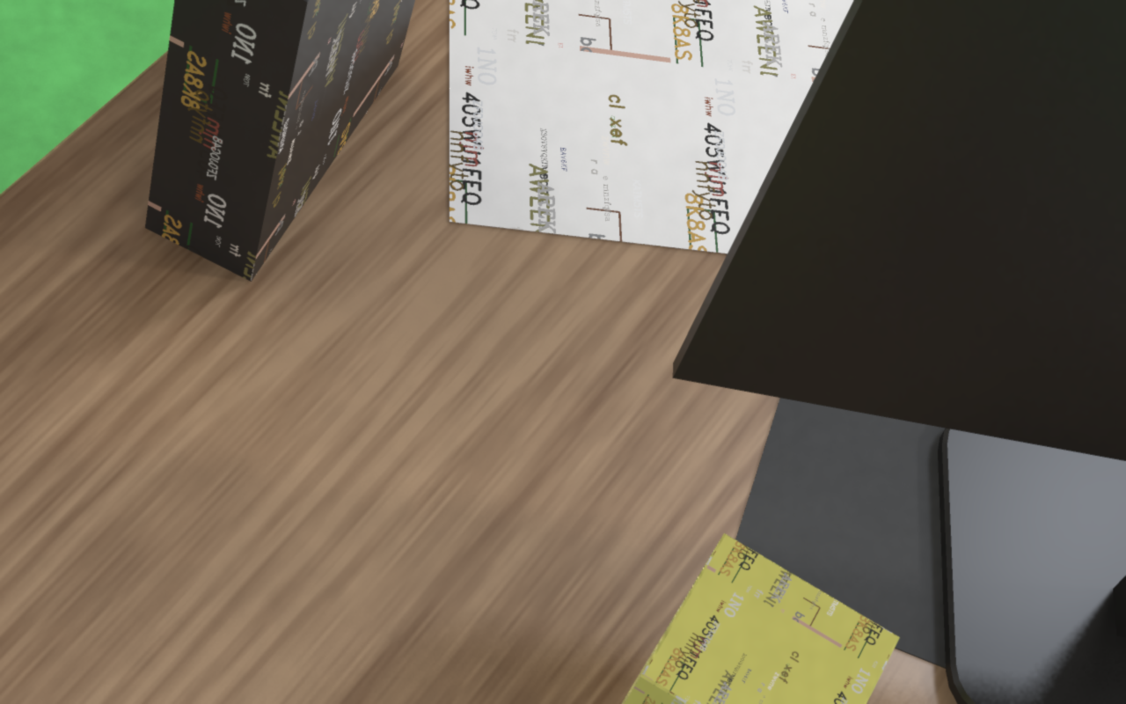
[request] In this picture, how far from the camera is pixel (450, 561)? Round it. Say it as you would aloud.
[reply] one hundred one centimetres
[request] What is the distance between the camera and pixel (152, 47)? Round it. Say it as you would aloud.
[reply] two hundred twenty centimetres
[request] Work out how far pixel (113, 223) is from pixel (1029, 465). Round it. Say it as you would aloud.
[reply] forty-six centimetres
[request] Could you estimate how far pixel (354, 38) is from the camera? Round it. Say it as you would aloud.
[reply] one hundred two centimetres
